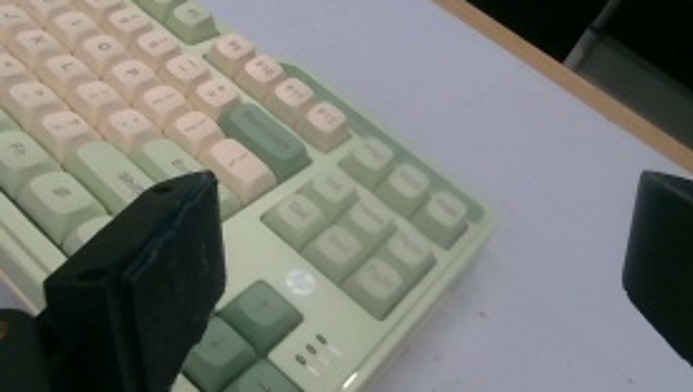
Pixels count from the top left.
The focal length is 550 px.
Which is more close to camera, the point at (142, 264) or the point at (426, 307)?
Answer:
The point at (142, 264) is nearer the lens.
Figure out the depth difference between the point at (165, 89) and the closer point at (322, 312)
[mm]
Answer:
42 mm behind.
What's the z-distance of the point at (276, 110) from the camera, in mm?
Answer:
It's 240 mm away.
